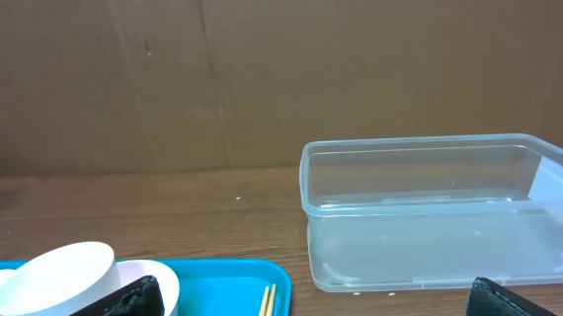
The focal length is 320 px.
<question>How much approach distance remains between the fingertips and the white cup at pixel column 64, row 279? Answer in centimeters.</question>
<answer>11</answer>
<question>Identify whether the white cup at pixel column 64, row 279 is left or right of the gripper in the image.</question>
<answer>left</answer>
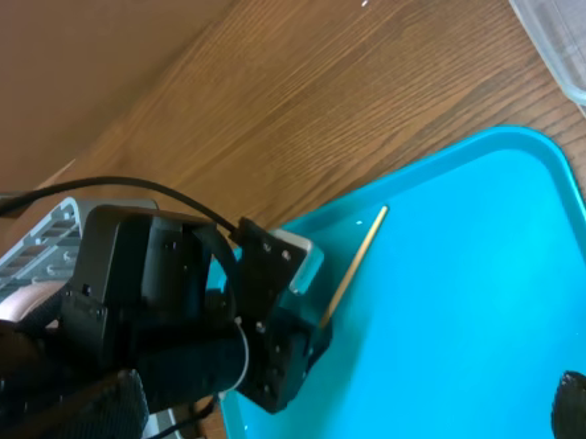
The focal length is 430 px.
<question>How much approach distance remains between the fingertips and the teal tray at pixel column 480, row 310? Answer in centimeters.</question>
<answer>21</answer>
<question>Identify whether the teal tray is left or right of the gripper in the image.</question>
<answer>right</answer>
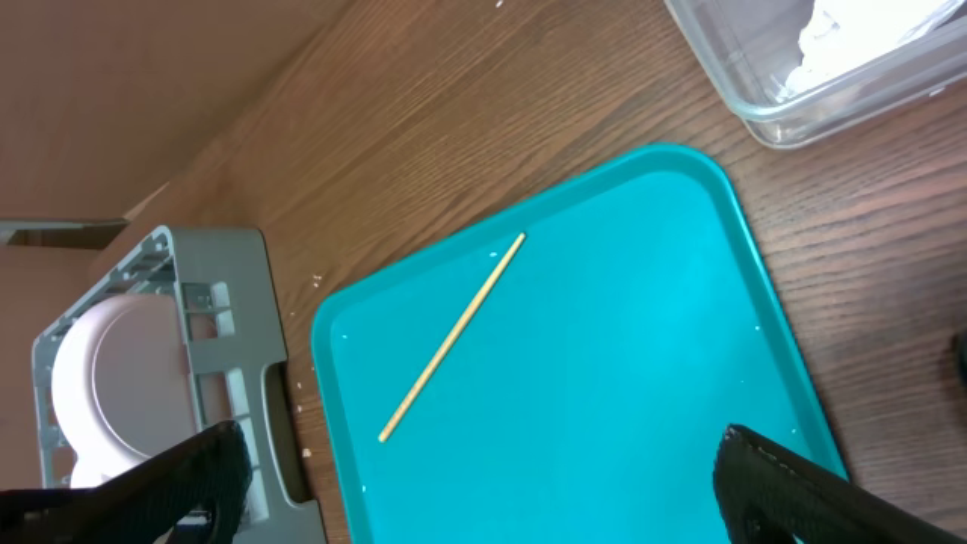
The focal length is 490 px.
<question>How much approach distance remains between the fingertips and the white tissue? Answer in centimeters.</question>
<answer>20</answer>
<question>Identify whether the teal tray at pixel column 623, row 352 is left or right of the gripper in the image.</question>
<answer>right</answer>
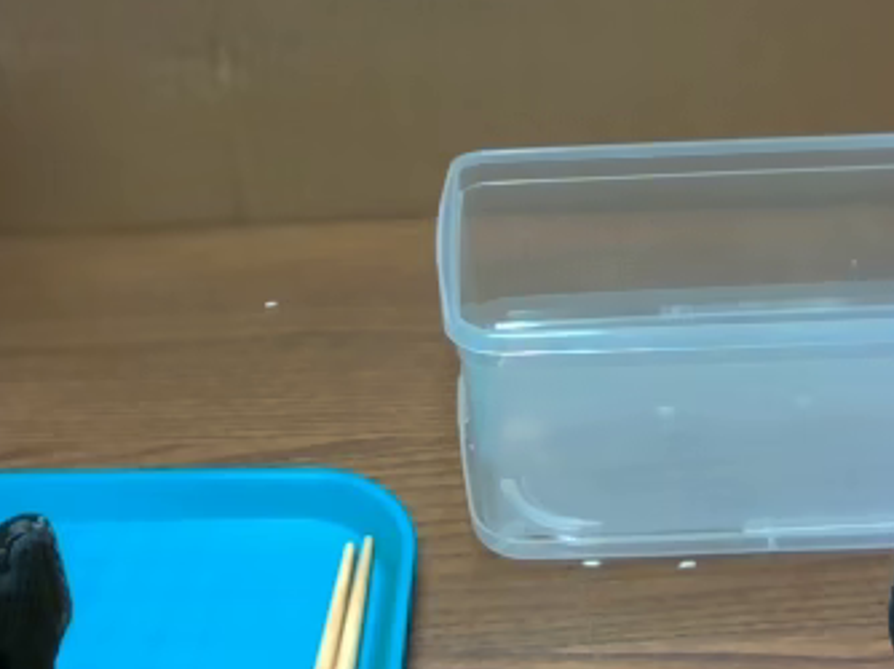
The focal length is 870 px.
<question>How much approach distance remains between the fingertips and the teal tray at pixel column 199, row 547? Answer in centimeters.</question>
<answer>19</answer>
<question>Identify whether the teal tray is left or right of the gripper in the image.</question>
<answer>left</answer>
